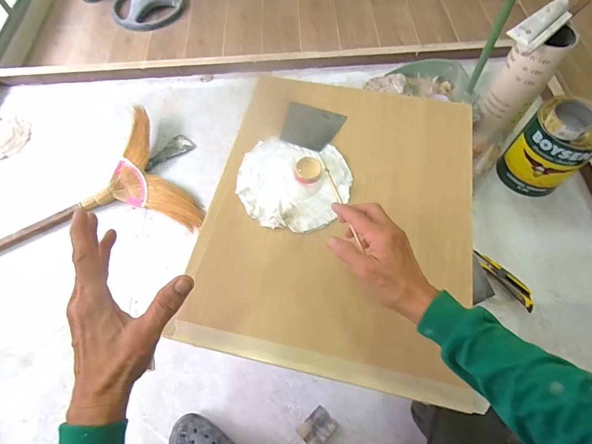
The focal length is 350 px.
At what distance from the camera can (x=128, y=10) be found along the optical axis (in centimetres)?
194.3

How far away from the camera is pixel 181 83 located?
1203mm

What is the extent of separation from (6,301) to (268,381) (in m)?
0.752

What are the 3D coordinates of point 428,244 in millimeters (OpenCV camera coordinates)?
(192, 33, 513)

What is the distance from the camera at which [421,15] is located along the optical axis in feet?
6.232

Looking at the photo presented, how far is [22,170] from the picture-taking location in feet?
3.596

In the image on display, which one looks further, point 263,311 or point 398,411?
point 398,411

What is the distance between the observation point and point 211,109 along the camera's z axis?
45.77 inches

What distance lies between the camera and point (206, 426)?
69.7cm

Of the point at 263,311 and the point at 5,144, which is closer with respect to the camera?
the point at 263,311

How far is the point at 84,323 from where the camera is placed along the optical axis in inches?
11.39

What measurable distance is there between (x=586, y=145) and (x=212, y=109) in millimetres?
1029

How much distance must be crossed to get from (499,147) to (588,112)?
0.203 m

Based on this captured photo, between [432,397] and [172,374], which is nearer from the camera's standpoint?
[432,397]

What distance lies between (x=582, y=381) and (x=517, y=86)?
2.673 ft

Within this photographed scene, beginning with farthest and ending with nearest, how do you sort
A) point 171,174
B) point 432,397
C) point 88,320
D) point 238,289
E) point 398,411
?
point 171,174 > point 398,411 > point 238,289 > point 432,397 > point 88,320

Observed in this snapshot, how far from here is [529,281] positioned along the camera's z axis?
866 millimetres

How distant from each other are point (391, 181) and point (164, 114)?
877 millimetres

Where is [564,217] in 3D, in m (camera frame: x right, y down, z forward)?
(0.709, -0.011, 0.939)

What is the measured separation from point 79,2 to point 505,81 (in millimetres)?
2359

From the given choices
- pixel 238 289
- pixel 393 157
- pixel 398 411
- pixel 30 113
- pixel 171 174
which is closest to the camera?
pixel 238 289

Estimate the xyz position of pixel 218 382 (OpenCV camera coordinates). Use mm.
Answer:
(-173, 356, 771)

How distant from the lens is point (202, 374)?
0.780 metres
